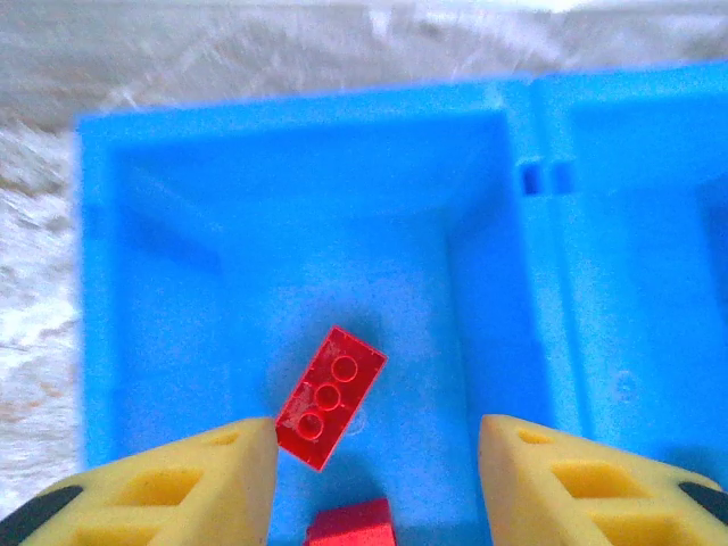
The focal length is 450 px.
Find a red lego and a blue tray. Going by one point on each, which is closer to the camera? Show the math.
Red lego: pixel (327, 397), depth ≈ 22.2 cm
Blue tray: pixel (516, 236), depth ≈ 14.8 cm
Compare the depths: 14.8 < 22.2
Answer: blue tray
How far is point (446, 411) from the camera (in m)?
0.240
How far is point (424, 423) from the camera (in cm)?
23.9
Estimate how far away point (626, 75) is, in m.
0.149
